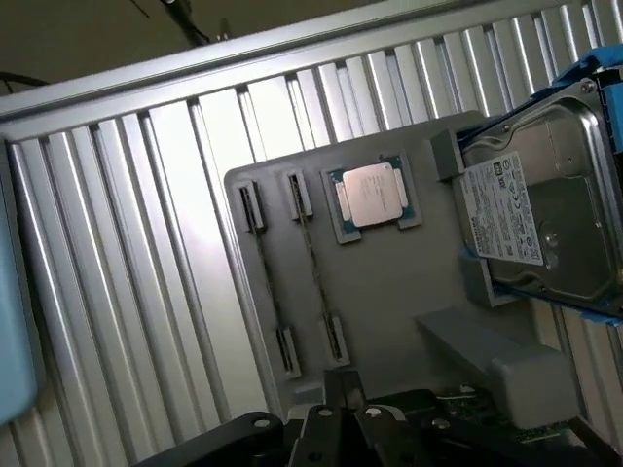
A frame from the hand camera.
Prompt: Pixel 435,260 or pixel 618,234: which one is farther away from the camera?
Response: pixel 435,260

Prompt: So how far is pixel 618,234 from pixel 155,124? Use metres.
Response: roughly 0.298 metres

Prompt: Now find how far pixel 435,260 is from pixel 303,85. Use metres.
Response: roughly 0.171 metres

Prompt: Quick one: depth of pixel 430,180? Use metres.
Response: roughly 0.294 metres

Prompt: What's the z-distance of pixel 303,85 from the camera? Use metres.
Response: roughly 0.300 metres

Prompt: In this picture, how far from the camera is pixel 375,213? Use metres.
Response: roughly 0.281 metres

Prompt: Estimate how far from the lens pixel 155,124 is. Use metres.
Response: roughly 0.298 metres

